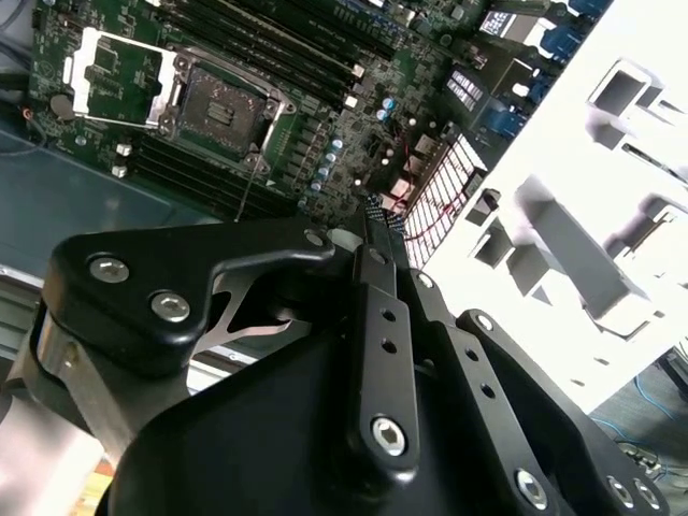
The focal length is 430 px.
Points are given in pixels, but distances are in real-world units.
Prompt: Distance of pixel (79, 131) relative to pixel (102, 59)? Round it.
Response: Around 7 centimeters.

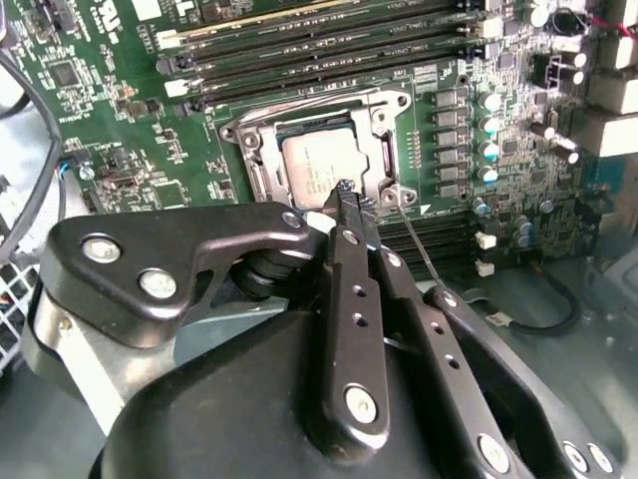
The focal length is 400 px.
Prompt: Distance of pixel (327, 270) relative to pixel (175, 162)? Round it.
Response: Around 16 centimeters.

